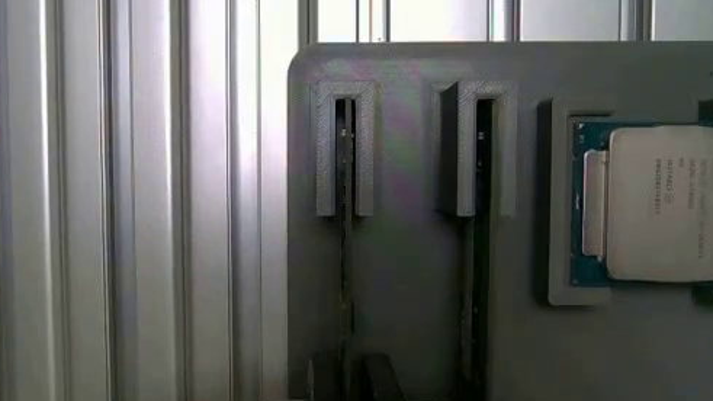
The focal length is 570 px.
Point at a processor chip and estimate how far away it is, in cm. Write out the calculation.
Location: (678, 176)
Edges: (678, 125), (678, 281)
Apparent span = 281 − 125 = 156 px
Real span ≈ 4.2 cm
Depth = focal length × real span / apparent span = 570 × 4.2 / 156 = 15.3 cm
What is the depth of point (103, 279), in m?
0.184
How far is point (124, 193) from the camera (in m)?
0.185
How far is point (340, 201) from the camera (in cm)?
15.3
